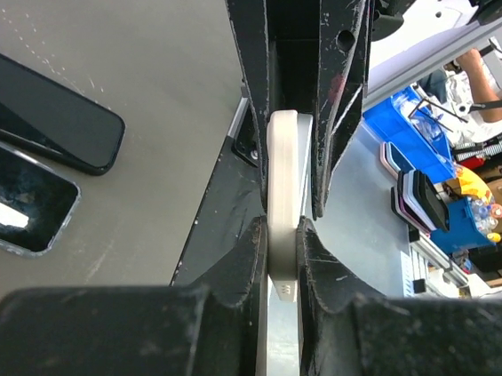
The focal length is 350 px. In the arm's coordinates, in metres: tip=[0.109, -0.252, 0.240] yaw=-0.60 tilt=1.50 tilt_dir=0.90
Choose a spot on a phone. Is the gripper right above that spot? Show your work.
Phone: pixel (34, 199)
Spot straight below the gripper: (94, 316)
Gap right in the picture ~ -0.076 m
Gap up in the picture ~ 0.078 m
Picture right, in the arm's axes = (cos(yaw), sin(yaw)) = (cos(-0.60), sin(-0.60)) = (0.825, -0.565)
Picture up, in the arm's axes = (-sin(yaw), cos(yaw)) = (0.565, 0.825)
Move = gap right * picture right + gap up * picture up = -0.076 * (0.825, -0.565) + 0.078 * (0.565, 0.825) = (-0.019, 0.107) m
Goal = tip + move = (0.109, -0.252) + (-0.019, 0.107) = (0.090, -0.145) m
Distance to move = sqrt((-0.019)**2 + 0.107**2) = 0.109 m
Lined up (within 0.02 m)? 0.109 >= 0.02, so no
